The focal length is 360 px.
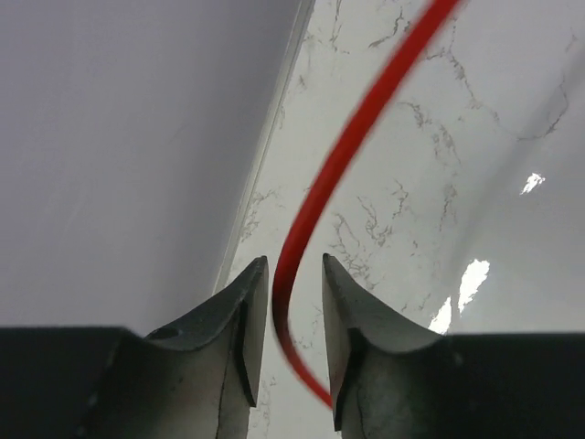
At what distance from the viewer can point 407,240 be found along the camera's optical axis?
8.14 inches

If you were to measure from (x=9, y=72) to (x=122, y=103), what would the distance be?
0.06 metres

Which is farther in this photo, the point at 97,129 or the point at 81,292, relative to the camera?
the point at 81,292

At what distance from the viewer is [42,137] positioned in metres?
0.22

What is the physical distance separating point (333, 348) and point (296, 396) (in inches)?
8.59

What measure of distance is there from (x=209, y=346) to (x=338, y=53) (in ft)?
0.68

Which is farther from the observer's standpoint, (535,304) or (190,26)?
(190,26)

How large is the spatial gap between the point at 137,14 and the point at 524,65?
0.710ft

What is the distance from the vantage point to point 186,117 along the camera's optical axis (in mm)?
280

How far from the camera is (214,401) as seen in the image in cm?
5.9

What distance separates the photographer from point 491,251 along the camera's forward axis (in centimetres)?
17.6

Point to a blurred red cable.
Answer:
[338,165]

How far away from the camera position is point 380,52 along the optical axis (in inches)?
7.97

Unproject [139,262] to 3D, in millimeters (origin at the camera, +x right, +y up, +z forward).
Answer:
(-150, -39, 337)

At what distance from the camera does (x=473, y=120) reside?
0.570 feet

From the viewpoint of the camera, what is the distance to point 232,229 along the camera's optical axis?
326 mm

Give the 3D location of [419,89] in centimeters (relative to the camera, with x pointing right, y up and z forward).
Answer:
(6.5, 7.0, 19.0)

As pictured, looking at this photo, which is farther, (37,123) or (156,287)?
(156,287)
